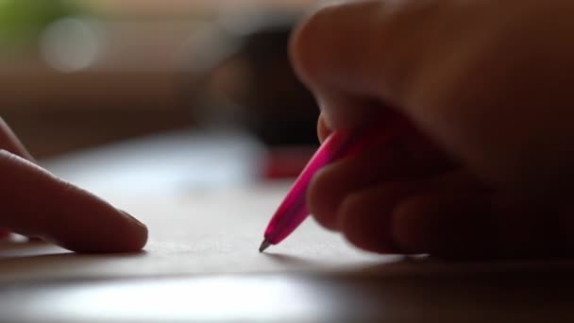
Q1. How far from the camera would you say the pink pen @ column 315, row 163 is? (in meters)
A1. 0.391 meters

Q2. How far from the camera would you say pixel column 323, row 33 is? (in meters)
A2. 0.351 meters

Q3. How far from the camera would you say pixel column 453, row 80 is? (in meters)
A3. 0.317 meters

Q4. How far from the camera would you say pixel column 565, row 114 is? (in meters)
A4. 0.315 meters

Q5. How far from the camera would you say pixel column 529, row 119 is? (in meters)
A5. 0.314 meters

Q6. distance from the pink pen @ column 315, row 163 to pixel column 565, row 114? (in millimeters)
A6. 97 millimeters

